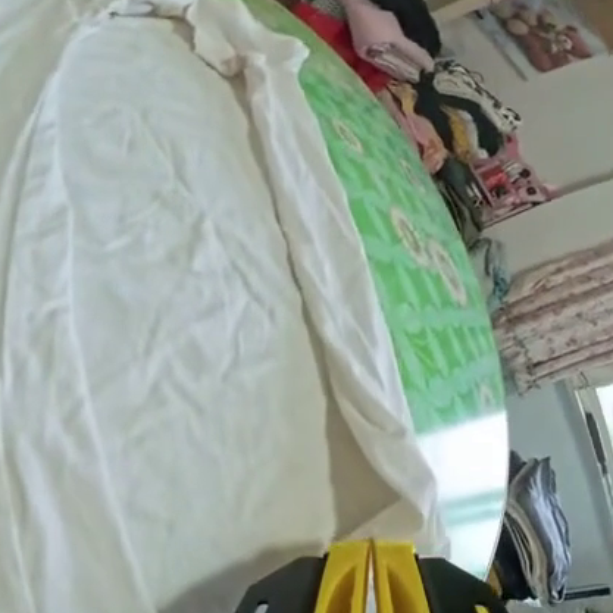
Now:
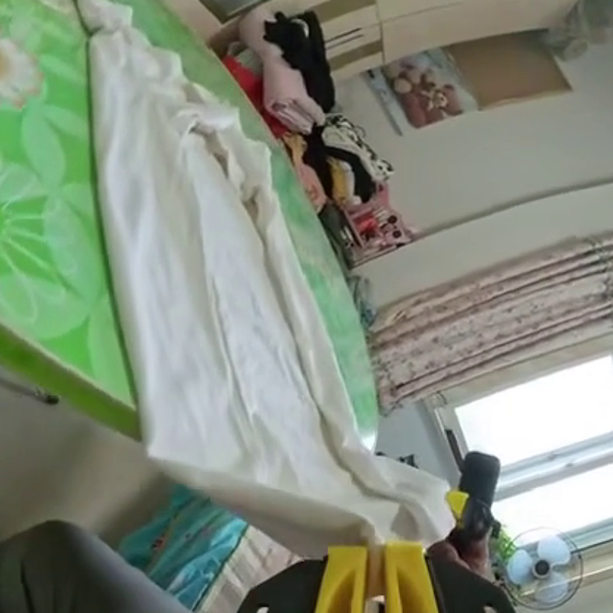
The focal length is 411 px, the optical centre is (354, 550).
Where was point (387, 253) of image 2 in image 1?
[521, 213]
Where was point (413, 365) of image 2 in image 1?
[553, 341]
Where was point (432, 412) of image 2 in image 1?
[573, 394]
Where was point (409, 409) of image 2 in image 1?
[547, 390]
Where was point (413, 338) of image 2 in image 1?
[554, 312]
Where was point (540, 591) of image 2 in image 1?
out of view
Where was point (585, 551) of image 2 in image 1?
out of view
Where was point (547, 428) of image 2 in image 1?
out of view
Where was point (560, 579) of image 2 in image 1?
out of view
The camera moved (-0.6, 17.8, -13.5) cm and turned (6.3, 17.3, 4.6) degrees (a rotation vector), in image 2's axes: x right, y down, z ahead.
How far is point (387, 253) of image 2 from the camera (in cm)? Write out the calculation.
Match in image 1: (521, 213)
Lens distortion: too large to triangulate
Depth by eye ≈ 192.4 cm
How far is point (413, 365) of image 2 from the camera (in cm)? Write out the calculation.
Match in image 1: (553, 341)
Lens distortion: too large to triangulate
Depth by eye ≈ 212.9 cm
